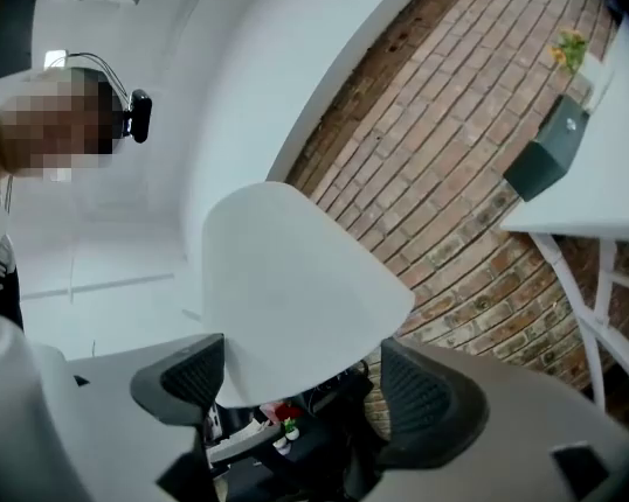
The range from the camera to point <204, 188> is 1.25 meters.
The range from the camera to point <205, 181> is 1.22 meters.
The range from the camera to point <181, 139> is 1.51 meters.
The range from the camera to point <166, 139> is 1.39 meters.
